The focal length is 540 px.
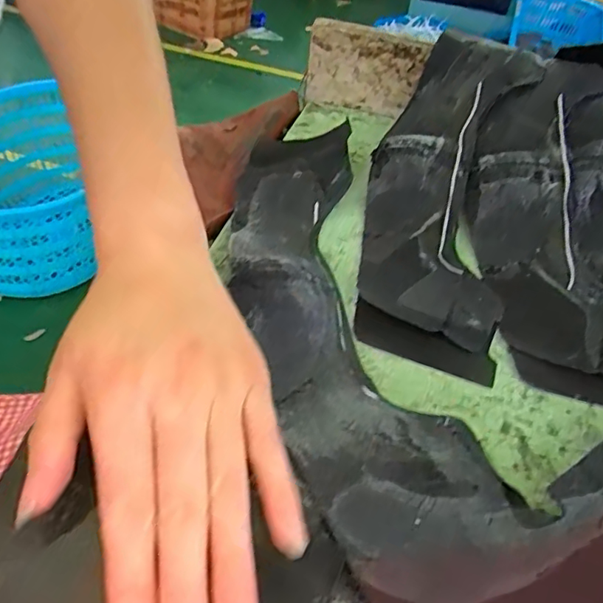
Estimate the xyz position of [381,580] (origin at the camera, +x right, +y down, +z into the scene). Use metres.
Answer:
(0.029, 0.100, 0.193)

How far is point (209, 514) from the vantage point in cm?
19.4

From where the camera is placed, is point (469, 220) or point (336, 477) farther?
point (469, 220)

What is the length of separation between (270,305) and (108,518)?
137 mm

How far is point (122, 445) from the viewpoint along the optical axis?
19.3 centimetres

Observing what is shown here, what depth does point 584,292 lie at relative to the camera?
0.343 m

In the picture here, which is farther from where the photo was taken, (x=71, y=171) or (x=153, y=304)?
(x=71, y=171)

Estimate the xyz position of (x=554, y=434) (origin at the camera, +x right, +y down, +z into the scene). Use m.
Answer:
(0.133, 0.070, 0.282)

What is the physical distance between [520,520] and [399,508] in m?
0.050

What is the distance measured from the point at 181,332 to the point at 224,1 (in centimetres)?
262.7

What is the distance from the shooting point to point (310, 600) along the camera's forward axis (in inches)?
7.57

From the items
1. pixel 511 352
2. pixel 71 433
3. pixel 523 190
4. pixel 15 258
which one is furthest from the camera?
pixel 15 258

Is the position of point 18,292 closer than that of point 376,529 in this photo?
No

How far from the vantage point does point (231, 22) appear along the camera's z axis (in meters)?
2.543

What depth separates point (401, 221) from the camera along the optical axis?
0.381 meters

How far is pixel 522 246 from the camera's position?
368 mm

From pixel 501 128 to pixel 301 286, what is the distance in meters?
0.247

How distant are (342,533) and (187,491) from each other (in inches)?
2.38

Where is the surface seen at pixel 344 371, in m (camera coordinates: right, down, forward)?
(0.023, 0.037, 0.288)

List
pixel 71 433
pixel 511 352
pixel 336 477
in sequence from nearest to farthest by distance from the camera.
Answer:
pixel 71 433 → pixel 336 477 → pixel 511 352

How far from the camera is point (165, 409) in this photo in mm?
202

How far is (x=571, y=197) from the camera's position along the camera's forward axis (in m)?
0.390

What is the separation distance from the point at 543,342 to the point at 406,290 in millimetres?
87
